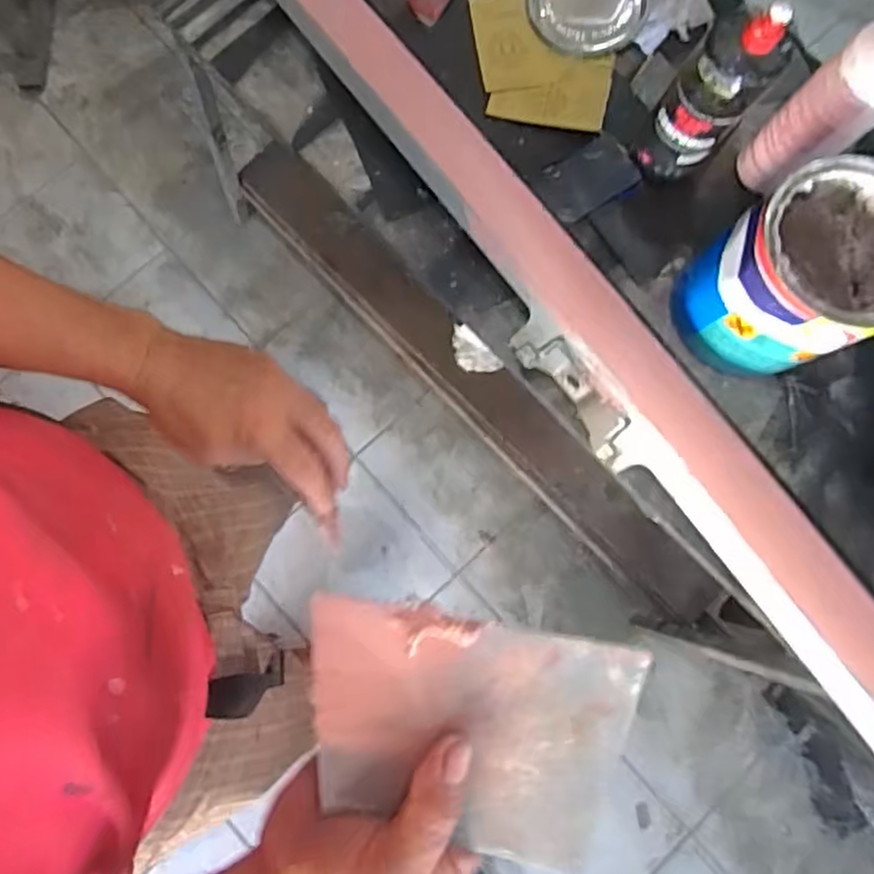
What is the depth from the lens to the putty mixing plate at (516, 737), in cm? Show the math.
Opposite edges: (311, 690), (624, 750)
Physical span across the view ≈ 14.0 cm
Span in pixels = sqrt((624 - 311)^2 + (750 - 690)^2) = 319 px
Focal length ≈ 690 px
Depth = focal length * physical span / span in pixels = 690 * 14.0 / 319 = 30.3 cm
